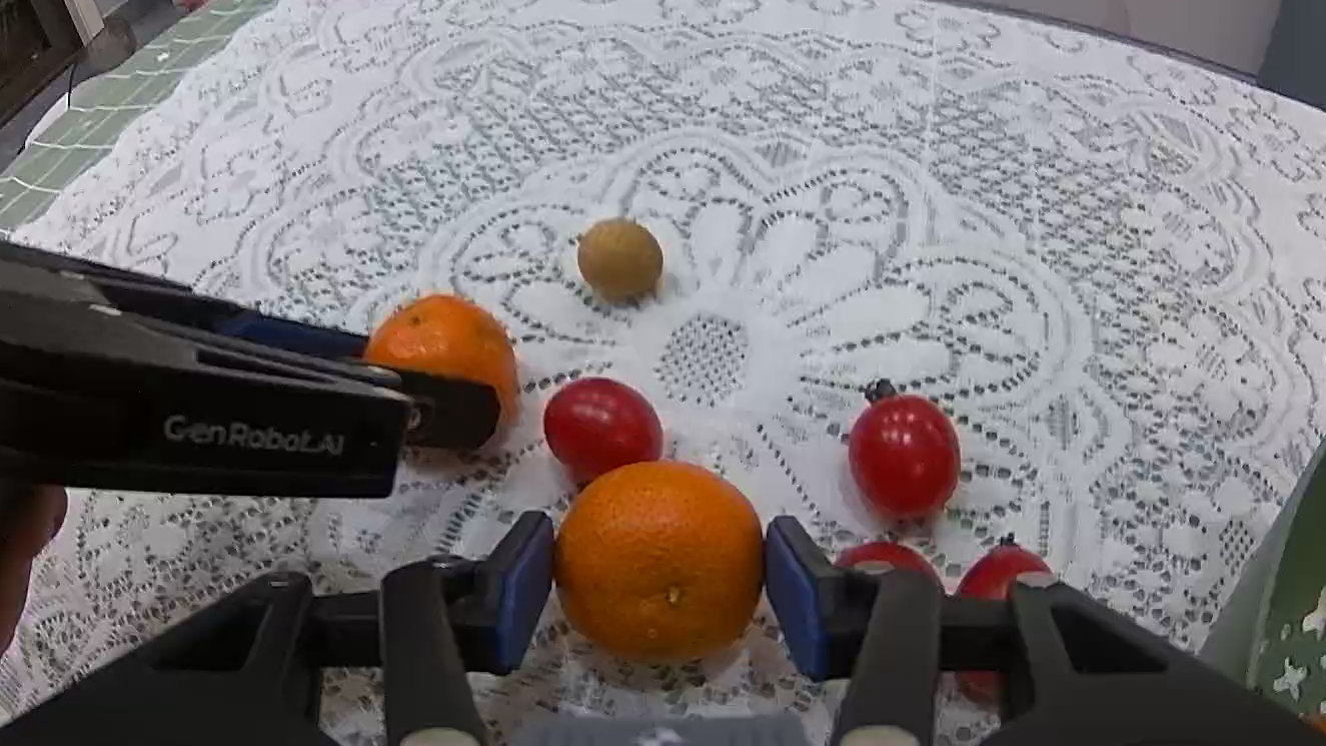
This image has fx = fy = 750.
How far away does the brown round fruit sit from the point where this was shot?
24.2 centimetres.
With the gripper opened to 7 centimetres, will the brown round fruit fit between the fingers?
Yes.
